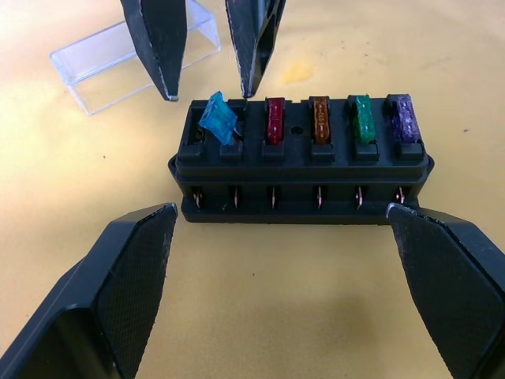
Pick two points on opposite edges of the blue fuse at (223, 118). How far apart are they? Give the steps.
True size ≈ 1.3 cm
Opposite edges: (205, 110), (235, 124)
Size in pixels = √((235 - 205)² + (124 - 110)²) = 33 px
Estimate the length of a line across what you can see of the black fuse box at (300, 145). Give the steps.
True size ≈ 5.1 cm
Opposite edges: (299, 103), (302, 223)
Size in pixels = √((302 - 299)² + (223 - 103)²) = 120 px
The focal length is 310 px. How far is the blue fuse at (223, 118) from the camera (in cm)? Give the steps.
Depth = focal length × true size / size in pixels = 310 × 1.3 / 33 = 12.2 cm
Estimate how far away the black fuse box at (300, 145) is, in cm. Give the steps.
Depth = focal length × true size / size in pixels = 310 × 5.1 / 120 = 13.2 cm
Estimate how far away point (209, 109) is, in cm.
11.9
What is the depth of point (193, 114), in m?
0.130
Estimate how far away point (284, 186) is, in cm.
12.5
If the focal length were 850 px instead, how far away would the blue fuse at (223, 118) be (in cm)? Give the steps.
Depth = focal length × true size / size in pixels = 850 × 1.3 / 33 = 33.5 cm
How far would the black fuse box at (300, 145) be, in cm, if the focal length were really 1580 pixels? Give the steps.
Depth = focal length × true size / size in pixels = 1580 × 5.1 / 120 = 67.1 cm
